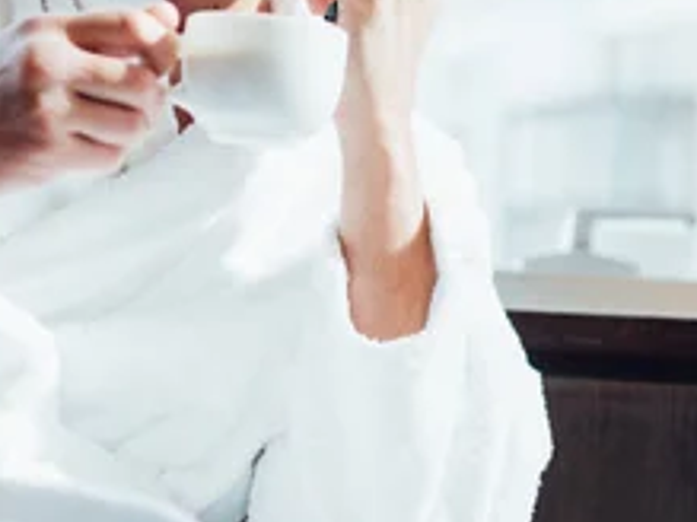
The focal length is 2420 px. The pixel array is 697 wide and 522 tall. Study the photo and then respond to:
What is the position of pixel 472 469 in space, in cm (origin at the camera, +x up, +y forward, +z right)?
(-15, 181, 9)

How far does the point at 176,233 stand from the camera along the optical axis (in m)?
1.81

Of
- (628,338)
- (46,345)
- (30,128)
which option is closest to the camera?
(30,128)

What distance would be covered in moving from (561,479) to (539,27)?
1.67 ft

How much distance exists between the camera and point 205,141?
71.8 inches

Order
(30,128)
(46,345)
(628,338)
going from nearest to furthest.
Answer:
(30,128) < (46,345) < (628,338)

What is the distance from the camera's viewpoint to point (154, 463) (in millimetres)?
1804

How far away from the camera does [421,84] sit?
2.69m

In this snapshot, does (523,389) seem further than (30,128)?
Yes

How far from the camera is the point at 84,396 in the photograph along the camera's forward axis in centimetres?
177

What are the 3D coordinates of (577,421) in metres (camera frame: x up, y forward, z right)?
(-0.16, 2.50, 0.23)

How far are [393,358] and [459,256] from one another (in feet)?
0.36

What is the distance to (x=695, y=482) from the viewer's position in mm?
2491

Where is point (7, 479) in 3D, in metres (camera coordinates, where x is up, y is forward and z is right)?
(-0.13, 1.47, -0.21)

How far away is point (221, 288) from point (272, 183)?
99mm

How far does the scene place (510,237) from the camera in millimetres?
2657

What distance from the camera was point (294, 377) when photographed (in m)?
1.83

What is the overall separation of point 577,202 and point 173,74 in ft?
4.22

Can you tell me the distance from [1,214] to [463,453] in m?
0.38

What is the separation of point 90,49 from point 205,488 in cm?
54

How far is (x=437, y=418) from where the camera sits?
176cm

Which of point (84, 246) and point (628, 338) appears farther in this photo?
point (628, 338)

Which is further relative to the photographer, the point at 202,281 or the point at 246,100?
the point at 202,281
